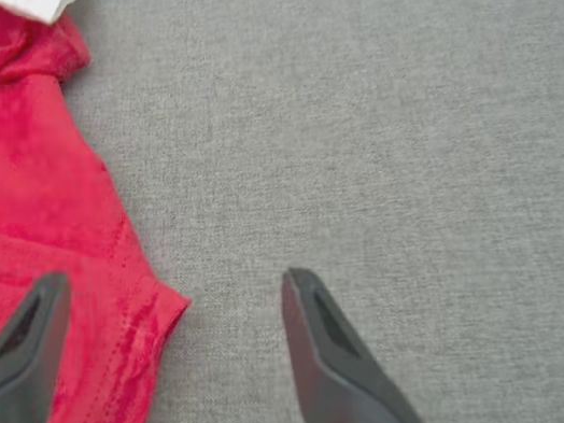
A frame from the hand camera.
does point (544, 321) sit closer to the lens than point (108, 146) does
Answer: yep
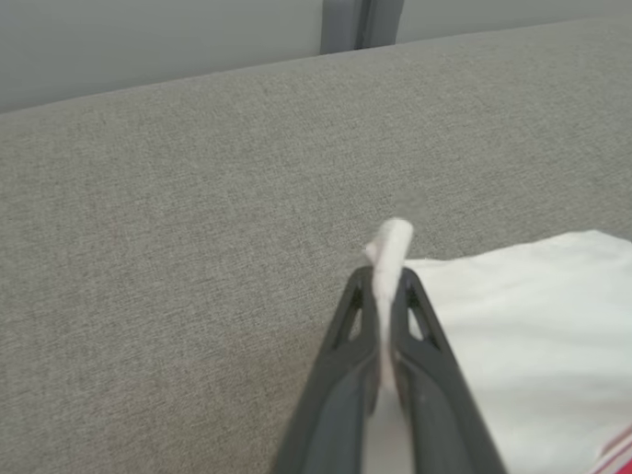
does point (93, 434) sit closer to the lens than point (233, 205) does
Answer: yep
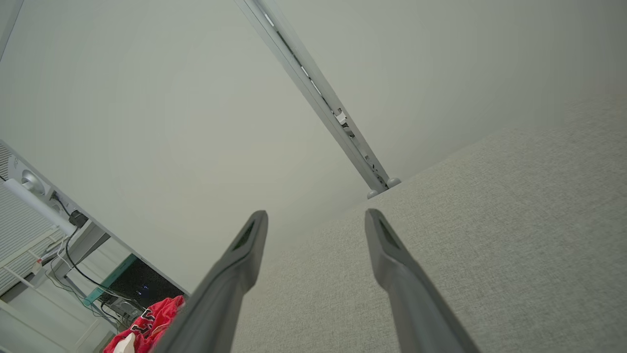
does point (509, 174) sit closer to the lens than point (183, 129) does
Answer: yep
